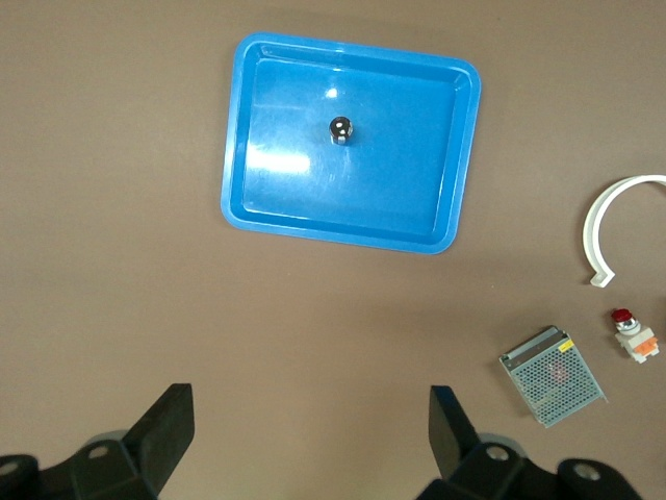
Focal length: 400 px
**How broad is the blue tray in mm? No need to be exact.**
335 mm.

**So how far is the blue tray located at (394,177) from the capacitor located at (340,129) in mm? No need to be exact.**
111 mm.

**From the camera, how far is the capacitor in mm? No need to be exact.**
524 mm.

